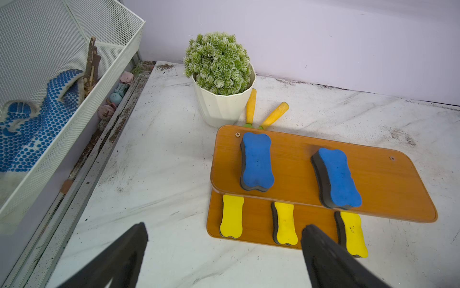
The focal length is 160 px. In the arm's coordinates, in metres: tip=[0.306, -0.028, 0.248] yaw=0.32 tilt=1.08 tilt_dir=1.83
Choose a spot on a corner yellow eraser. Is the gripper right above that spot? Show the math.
Corner yellow eraser: pixel (348, 220)
Spot straight below the gripper: (213, 252)
Offset right in the image ≈ 0.254 m
Offset up in the image ≈ 0.047 m
Image right, in the arm's axes = (cos(yaw), sin(yaw)) = (cos(0.32), sin(0.32)) = (0.949, 0.315)
Image up, in the arm's axes = (-sin(yaw), cos(yaw)) = (-0.315, 0.949)
Move = offset right × image right + offset up × image up = 0.254 × (0.949, 0.315) + 0.047 × (-0.315, 0.949) = (0.226, 0.125) m
New position = tip + move = (0.306, -0.028) + (0.226, 0.125) = (0.532, 0.097) m
Length of the move = √(0.226² + 0.125²) = 0.258 m
Lined up (within 0.02 m)? 0.258 ≥ 0.02, so no
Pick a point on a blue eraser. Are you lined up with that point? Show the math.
Blue eraser: pixel (257, 178)
Spot straight below the gripper: (213, 252)
Offset right in the image ≈ 0.044 m
Offset up in the image ≈ 0.062 m
Image right, in the arm's axes = (cos(yaw), sin(yaw)) = (cos(0.32), sin(0.32)) = (0.949, 0.315)
Image up, in the arm's axes = (-sin(yaw), cos(yaw)) = (-0.315, 0.949)
Move = offset right × image right + offset up × image up = 0.044 × (0.949, 0.315) + 0.062 × (-0.315, 0.949) = (0.022, 0.073) m
New position = tip + move = (0.306, -0.028) + (0.022, 0.073) = (0.328, 0.045) m
Length of the move = √(0.022² + 0.073²) = 0.076 m
Lined up (within 0.02 m)? 0.076 ≥ 0.02, so no
